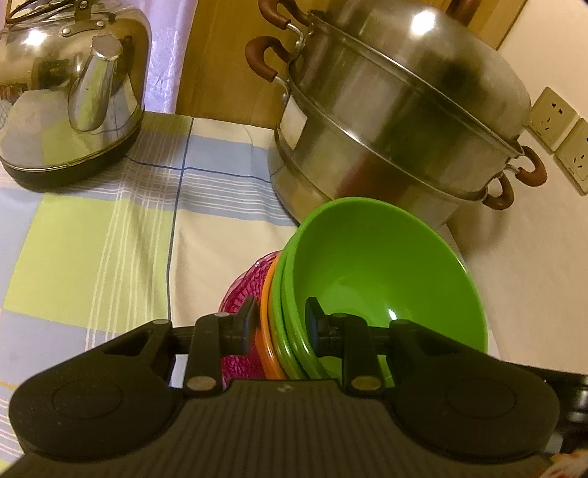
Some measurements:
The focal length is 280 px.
Compute the depth of the checked cloth at 102,237 in camera coordinates. Reply in plain English. Estimated at 0.239 meters.
In this picture, how far from the camera is the kettle at 65,82? Reply in plain English. Around 0.160 meters.
What depth does the camera see the steamer at 397,119 at? Reply in plain English. The camera is 0.204 meters from the steamer at 397,119.
Of pixel 409,252 and pixel 148,42, which has the smaller depth? Reply in plain English. Looks like pixel 409,252.
Can you estimate how far the kettle at 65,82 is from the steamer at 397,119? Reply in plain English. Close to 0.294 meters.
Determine whether pixel 264,177 or pixel 395,153 is closer to the camera. Reply in plain English. pixel 395,153
